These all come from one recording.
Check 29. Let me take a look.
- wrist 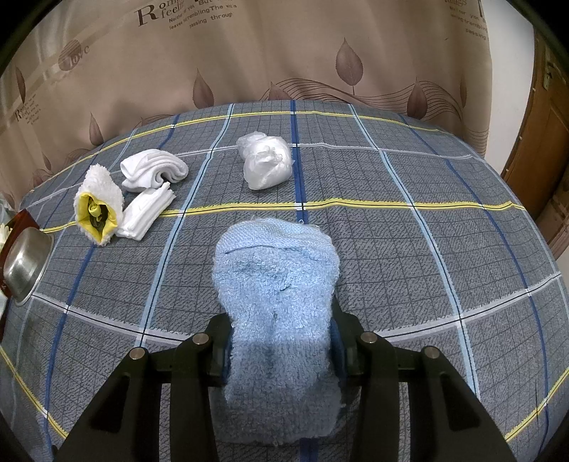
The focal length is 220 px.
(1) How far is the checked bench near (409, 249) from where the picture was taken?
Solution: 14.3 cm.
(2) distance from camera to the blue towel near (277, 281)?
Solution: 9.9 cm.
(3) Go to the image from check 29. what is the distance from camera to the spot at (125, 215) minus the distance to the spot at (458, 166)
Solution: -5.3 cm.
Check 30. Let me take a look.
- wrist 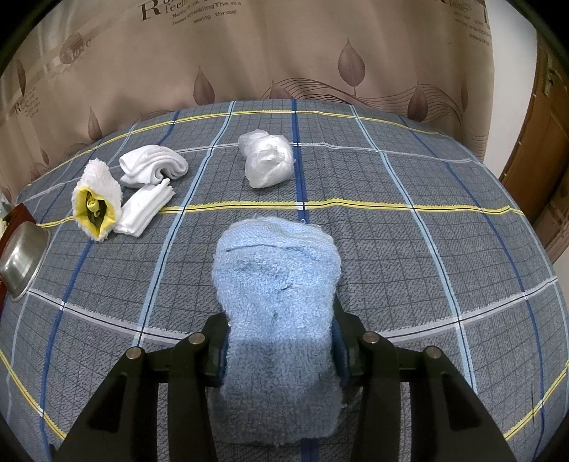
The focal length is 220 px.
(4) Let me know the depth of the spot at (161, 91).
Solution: 29.4 cm.
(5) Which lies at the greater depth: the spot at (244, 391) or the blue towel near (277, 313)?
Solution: The blue towel near (277, 313).
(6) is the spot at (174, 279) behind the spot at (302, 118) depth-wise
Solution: No.
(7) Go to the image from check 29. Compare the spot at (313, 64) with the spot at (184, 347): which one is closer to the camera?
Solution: The spot at (184, 347).
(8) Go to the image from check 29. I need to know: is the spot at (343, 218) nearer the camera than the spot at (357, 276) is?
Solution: No.
